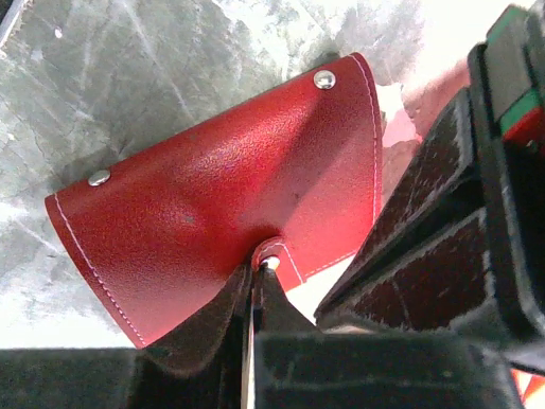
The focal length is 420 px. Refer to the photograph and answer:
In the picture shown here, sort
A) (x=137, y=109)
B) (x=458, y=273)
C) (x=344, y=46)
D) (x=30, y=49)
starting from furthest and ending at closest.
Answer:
(x=344, y=46), (x=137, y=109), (x=30, y=49), (x=458, y=273)

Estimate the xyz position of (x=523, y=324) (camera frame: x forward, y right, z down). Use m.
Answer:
(0.052, 0.032, 0.015)

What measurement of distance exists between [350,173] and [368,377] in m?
0.120

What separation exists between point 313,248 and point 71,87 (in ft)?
0.317

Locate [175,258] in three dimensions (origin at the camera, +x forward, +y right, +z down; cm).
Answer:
(13.7, -3.2, 1.8)

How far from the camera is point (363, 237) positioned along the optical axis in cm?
16.6

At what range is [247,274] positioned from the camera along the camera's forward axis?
0.132m

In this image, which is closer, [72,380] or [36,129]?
[72,380]

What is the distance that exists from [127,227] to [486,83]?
0.328 feet

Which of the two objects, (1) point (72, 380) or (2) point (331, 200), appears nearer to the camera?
(1) point (72, 380)

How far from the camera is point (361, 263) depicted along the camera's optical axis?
0.110 m

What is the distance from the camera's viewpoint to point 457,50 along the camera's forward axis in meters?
0.166

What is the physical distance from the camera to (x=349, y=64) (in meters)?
0.136

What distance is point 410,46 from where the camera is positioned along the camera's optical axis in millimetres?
154

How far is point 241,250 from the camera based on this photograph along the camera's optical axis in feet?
0.481

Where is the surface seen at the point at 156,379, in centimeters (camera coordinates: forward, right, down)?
(3.6, -1.0, 1.5)

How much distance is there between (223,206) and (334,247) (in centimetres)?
5.1

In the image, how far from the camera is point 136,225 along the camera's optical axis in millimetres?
125

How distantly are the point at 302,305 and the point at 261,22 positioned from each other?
0.434 ft

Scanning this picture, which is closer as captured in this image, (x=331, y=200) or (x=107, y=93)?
(x=107, y=93)

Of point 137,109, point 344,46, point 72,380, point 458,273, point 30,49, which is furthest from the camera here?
point 344,46

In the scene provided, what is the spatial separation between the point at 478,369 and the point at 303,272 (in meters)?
0.132

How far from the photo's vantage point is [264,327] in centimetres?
8.7
